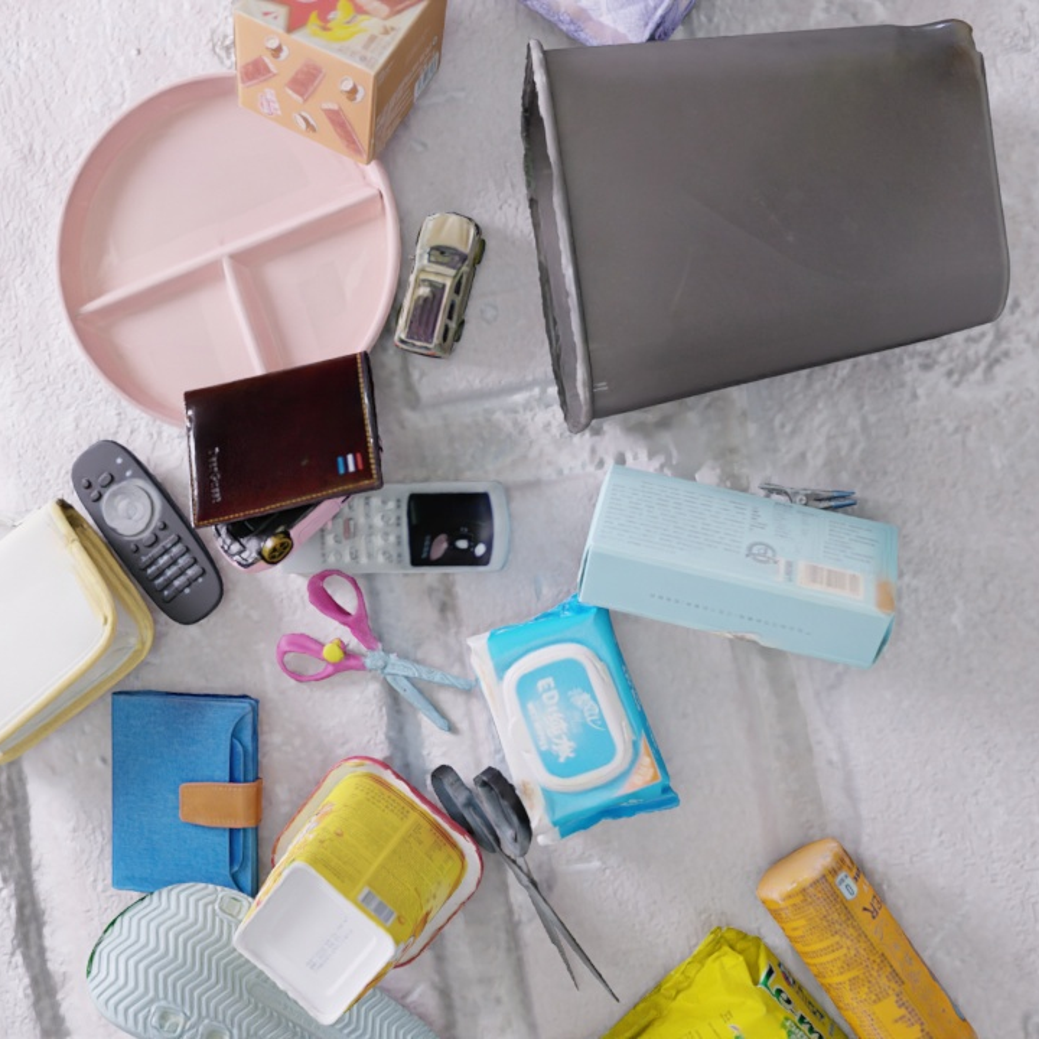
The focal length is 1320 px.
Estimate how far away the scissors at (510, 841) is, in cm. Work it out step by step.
Edge pixels: (444, 764), (619, 1001)
Actual size across the line of sight ~ 17.9 cm
Size in pixels = sqrt((619 - 444)**2 + (1001 - 764)**2) = 295 px
Depth = focal length * actual size / size in pixels = 1320 * 17.9 / 295 = 80.1 cm
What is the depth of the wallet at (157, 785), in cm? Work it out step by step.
Edge pixels: (149, 690), (149, 893)
Actual size across the line of sight ~ 13.2 cm
Size in pixels = 893 - 690 = 203 px
Depth = focal length * actual size / size in pixels = 1320 * 13.2 / 203 = 85.8 cm
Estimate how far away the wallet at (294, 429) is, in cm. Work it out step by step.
Edge pixels: (189, 463), (377, 420)
Actual size across the line of sight ~ 11.7 cm
Size in pixels = sqrt((377 - 189)**2 + (463 - 420)**2) = 193 px
Depth = focal length * actual size / size in pixels = 1320 * 11.7 / 193 = 80.0 cm
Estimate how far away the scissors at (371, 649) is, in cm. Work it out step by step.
Edge pixels: (276, 647), (453, 730)
Actual size across the line of sight ~ 12.4 cm
Size in pixels = sqrt((453 - 276)**2 + (730 - 647)**2) = 195 px
Depth = focal length * actual size / size in pixels = 1320 * 12.4 / 195 = 83.9 cm
